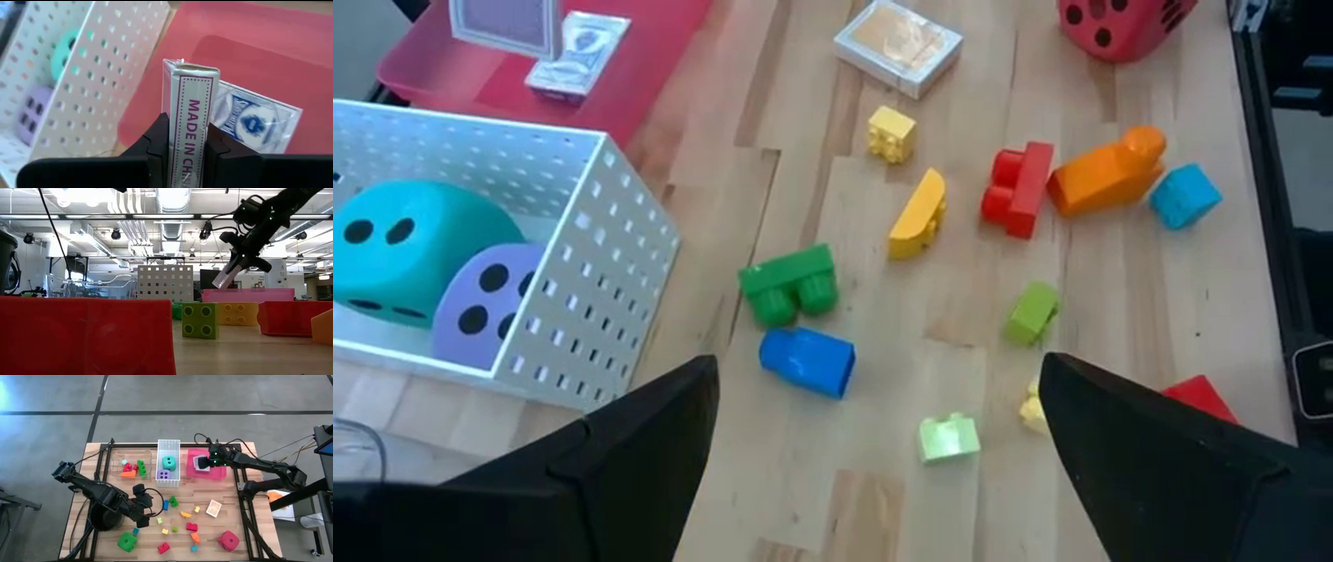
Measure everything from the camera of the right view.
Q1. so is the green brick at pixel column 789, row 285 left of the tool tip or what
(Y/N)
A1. Y

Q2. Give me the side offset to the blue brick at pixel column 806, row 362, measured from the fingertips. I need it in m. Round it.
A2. 0.03 m left or so.

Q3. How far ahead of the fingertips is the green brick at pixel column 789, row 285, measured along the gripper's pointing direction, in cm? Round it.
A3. About 22 cm, forward only.

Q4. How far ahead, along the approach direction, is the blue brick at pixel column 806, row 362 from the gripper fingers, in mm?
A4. Roughly 182 mm ahead of the tips.

